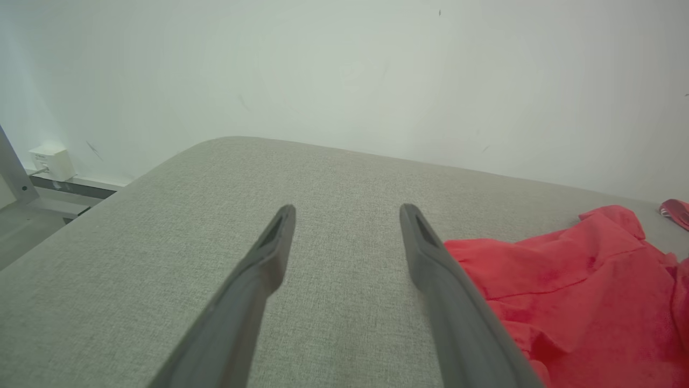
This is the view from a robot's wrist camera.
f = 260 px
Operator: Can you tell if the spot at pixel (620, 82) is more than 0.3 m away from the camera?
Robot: yes
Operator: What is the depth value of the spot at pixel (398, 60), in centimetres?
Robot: 53
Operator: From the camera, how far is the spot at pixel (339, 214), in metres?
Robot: 0.29
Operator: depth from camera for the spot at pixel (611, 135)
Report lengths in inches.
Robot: 22
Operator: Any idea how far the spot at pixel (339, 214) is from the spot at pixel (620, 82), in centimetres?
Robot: 67
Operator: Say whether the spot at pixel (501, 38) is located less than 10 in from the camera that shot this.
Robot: no
